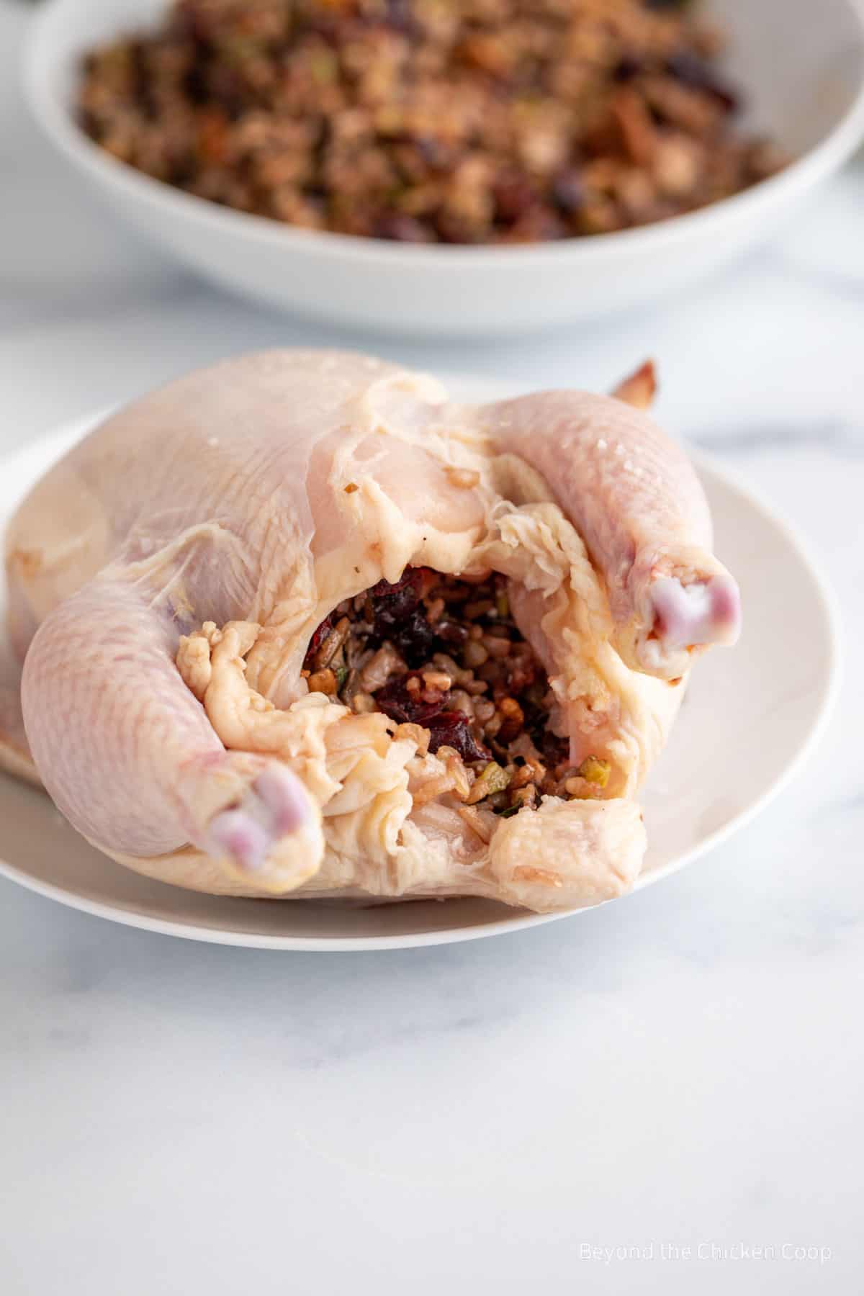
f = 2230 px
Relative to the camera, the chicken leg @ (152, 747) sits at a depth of seventeen inches.
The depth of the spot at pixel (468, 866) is eighteen inches.
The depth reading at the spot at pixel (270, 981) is twenty inches.
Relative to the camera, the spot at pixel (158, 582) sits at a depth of nineteen inches.
